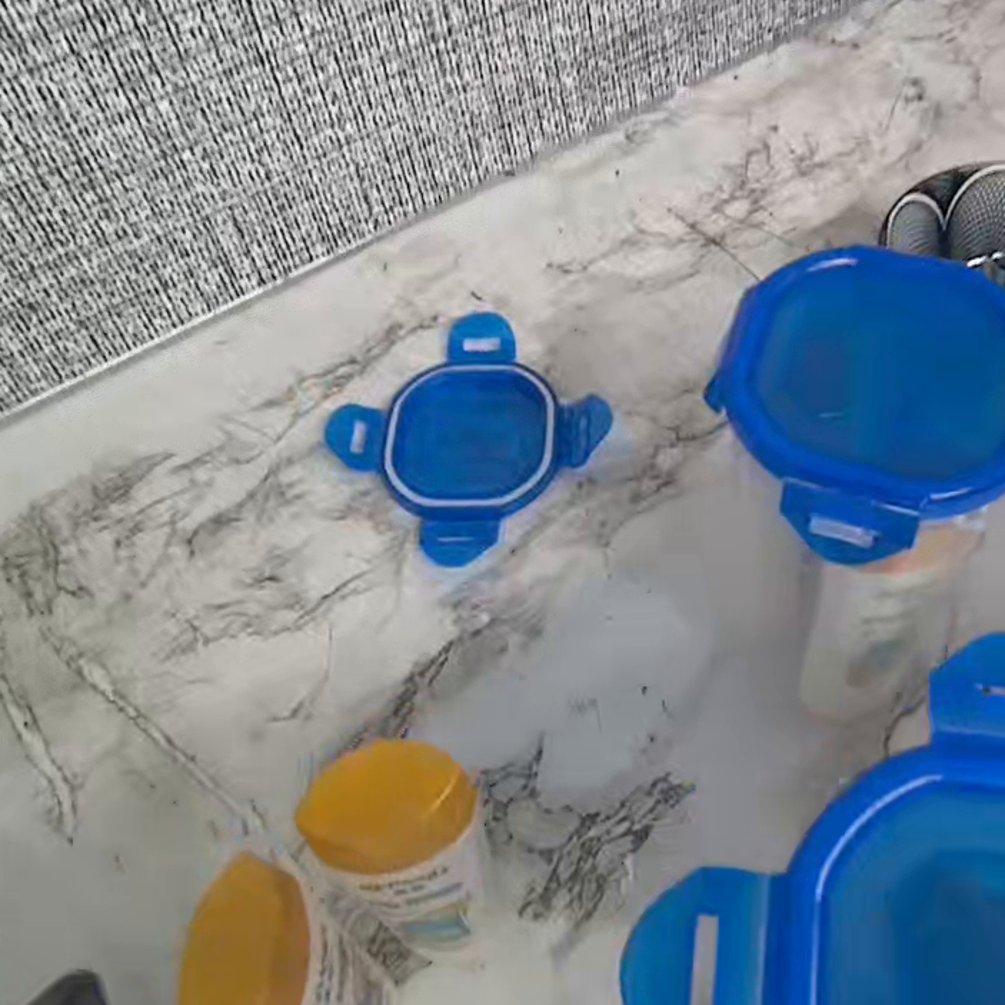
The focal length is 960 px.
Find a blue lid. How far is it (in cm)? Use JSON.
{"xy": [472, 442], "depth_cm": 41.9}
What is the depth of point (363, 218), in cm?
51.3
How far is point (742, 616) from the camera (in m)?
0.368
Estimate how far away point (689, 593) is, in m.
0.376
